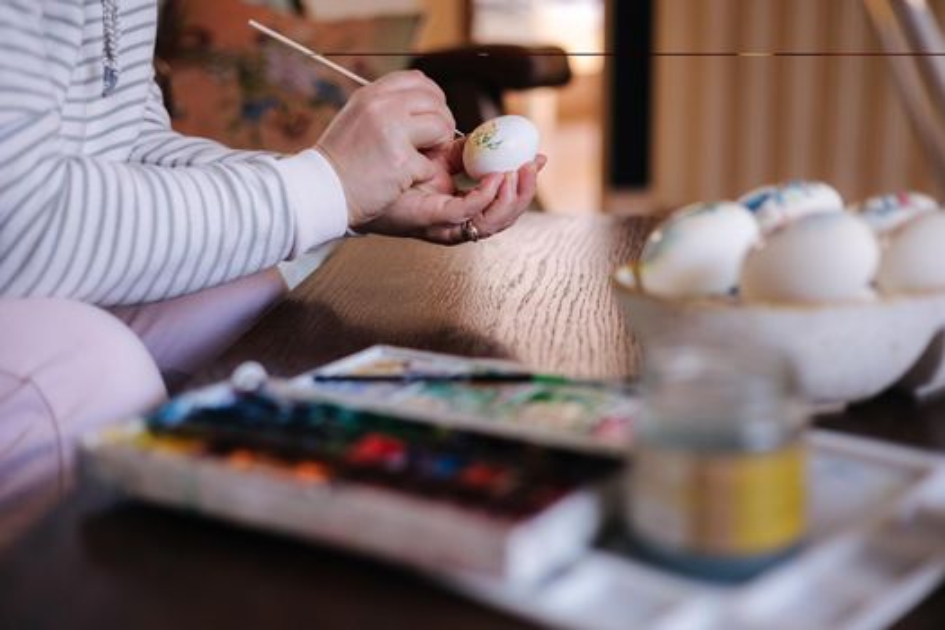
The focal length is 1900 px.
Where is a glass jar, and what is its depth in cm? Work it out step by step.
Location: (719, 461)
Edges: (717, 578), (719, 346)
Size in the image = √((719 - 717)² + (578 - 346)²) = 232 px
Actual size ≈ 8.8 cm
Depth = focal length · actual size / size in the image = 1900 · 8.8 / 232 = 72.1 cm
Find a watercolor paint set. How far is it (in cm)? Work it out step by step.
Location: (360, 483)
Edges: (90, 440), (603, 515)
Size in the image = √((603 - 90)² + (515 - 440)²) = 518 px
Actual size ≈ 20.6 cm
Depth = focal length · actual size / size in the image = 1900 · 20.6 / 518 = 75.6 cm
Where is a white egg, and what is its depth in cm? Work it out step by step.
Location: (814, 261)
Edges: (742, 279), (879, 247)
Size in the image = √((879 - 742)² + (279 - 247)²) = 141 px
Actual size ≈ 6.4 cm
Depth = focal length · actual size / size in the image = 1900 · 6.4 / 141 = 86.2 cm
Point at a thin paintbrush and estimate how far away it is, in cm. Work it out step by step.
Location: (315, 56)
Edges: (249, 22), (465, 134)
Size in the image = √((465 - 249)² + (134 - 22)²) = 243 px
Actual size ≈ 15.2 cm
Depth = focal length · actual size / size in the image = 1900 · 15.2 / 243 = 118.8 cm
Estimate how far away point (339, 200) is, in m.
1.12
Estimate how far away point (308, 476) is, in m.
0.76
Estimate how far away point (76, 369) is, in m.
0.95
